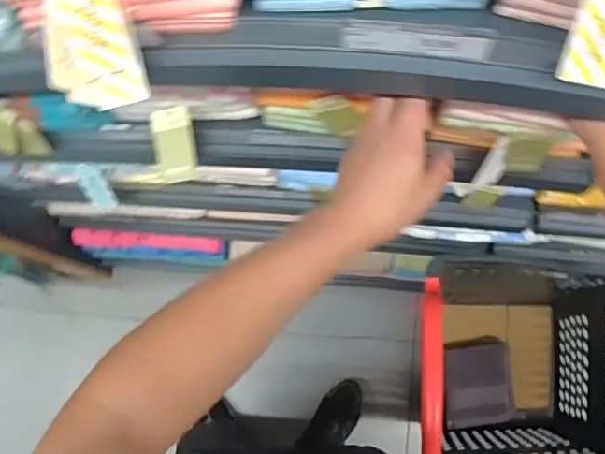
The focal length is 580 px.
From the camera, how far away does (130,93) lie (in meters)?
0.389

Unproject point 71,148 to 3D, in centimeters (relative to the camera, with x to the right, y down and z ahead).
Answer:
(-27.5, -9.6, 64.2)

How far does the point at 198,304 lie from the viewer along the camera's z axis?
0.381 m

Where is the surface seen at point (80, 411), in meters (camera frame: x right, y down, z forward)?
(-0.133, 0.106, 0.309)

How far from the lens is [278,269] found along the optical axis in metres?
0.400

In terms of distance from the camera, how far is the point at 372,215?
420 mm

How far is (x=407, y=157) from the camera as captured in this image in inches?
17.06

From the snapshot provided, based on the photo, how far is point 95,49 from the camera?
0.362 meters

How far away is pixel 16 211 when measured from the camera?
3.396ft

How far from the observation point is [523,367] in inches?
56.12

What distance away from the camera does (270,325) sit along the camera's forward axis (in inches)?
15.58
